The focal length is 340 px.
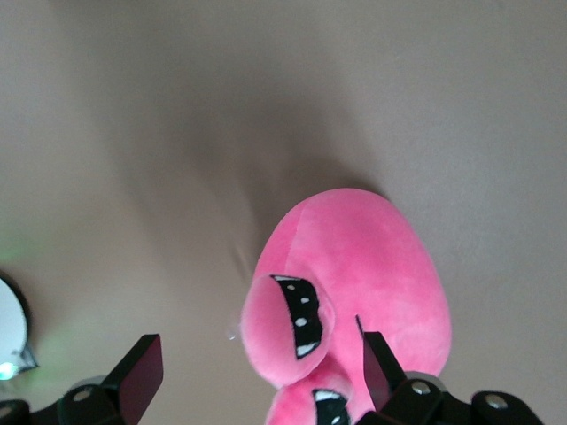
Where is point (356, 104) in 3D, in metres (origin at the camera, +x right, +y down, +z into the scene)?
(0.067, -0.104, 0.325)

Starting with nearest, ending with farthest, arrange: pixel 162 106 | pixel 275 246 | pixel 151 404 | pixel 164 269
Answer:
pixel 275 246
pixel 162 106
pixel 164 269
pixel 151 404

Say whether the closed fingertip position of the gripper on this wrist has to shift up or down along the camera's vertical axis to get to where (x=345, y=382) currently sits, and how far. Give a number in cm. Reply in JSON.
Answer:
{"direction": "down", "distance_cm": 4.3}

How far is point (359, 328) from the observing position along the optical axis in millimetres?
220

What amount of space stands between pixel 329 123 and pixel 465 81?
0.125 m

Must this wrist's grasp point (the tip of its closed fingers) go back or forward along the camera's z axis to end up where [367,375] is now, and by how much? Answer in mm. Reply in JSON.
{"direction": "back", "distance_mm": 22}

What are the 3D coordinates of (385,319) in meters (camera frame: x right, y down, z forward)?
(0.065, 0.069, 0.223)

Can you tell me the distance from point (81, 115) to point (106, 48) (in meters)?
0.083

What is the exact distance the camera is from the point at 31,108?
0.414 metres

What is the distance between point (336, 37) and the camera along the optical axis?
1.046ft

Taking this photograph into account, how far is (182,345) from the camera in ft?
1.391

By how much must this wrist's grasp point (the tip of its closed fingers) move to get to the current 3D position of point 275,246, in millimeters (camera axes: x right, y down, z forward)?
(3, -35, 98)

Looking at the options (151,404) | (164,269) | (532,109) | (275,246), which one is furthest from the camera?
(151,404)

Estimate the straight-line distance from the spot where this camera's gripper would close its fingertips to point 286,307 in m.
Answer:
0.034

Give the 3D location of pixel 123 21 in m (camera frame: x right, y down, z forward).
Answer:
(-0.175, -0.207, 0.366)

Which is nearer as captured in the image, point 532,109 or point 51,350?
point 532,109

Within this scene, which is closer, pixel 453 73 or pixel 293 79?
pixel 453 73

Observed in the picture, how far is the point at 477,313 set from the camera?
33.3 cm

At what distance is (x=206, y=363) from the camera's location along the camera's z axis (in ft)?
1.378

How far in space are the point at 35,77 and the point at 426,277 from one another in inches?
18.74

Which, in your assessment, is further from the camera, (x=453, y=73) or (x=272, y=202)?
(x=272, y=202)

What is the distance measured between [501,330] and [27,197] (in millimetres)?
572

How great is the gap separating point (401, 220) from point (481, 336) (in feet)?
0.539

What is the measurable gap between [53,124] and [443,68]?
1.426 ft

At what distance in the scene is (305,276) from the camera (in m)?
0.224

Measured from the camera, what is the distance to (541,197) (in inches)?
11.90

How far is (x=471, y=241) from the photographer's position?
32.3 centimetres
